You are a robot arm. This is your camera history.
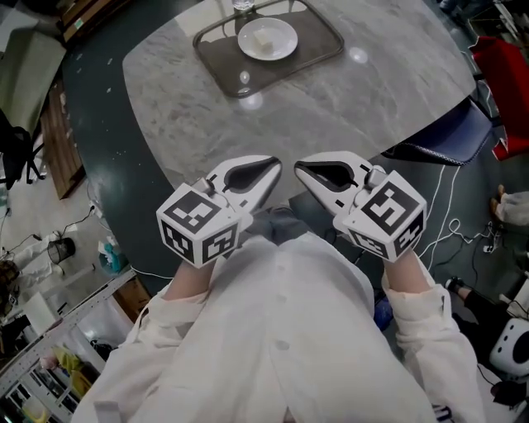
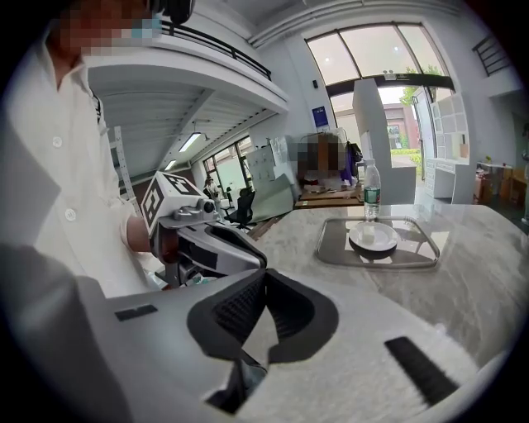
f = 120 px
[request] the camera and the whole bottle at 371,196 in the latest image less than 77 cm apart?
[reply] yes
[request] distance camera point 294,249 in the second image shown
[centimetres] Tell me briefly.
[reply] 40.1 cm or so.
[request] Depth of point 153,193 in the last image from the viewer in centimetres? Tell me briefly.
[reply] Its depth is about 13.2 cm.
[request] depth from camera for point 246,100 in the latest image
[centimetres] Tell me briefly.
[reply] About 235.2 cm from the camera.
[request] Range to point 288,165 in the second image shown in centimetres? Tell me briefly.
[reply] 285.6 cm from the camera.
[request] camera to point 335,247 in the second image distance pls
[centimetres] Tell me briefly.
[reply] Roughly 34.6 cm from the viewpoint.
